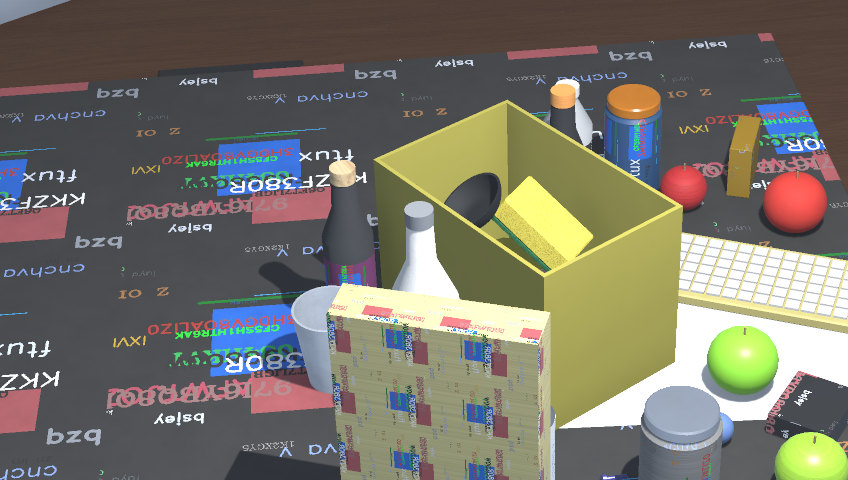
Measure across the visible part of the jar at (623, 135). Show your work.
Real size ≈ 7.2 cm
Edges: (604, 135), (660, 137)
Apparent size = √((660 - 604)² + (137 - 135)²) = 56 px
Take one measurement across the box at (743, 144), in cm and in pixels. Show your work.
Real size ≈ 10.8 cm
Edges: (740, 196), (746, 116)
Apparent size = √((746 - 740)² + (196 - 116)²) = 80 px
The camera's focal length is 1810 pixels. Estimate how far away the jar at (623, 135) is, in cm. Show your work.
Distance = focal length × real size / apparent size = 1810 × 7.2 / 56 = 232.7 cm
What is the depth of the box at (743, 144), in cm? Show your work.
Distance = focal length × real size / apparent size = 1810 × 10.8 / 80 = 244.3 cm
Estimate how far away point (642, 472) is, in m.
1.885
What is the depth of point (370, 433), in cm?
181.2
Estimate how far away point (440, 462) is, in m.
1.808
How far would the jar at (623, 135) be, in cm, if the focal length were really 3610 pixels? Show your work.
Distance = focal length × real size / apparent size = 3610 × 7.2 / 56 = 464.1 cm
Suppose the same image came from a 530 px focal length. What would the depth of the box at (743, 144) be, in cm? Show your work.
Distance = focal length × real size / apparent size = 530 × 10.8 / 80 = 71.5 cm
